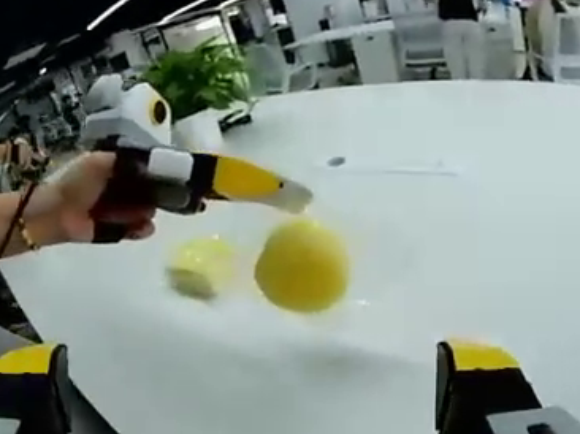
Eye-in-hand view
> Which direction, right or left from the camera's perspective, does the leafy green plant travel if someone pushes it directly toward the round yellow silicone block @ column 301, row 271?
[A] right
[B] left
A
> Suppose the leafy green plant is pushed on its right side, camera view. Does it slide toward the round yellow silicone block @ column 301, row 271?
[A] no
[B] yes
A
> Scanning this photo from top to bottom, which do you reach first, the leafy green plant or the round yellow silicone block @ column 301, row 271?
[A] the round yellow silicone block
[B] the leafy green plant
B
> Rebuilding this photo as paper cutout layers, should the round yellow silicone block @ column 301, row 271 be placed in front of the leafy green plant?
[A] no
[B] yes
B
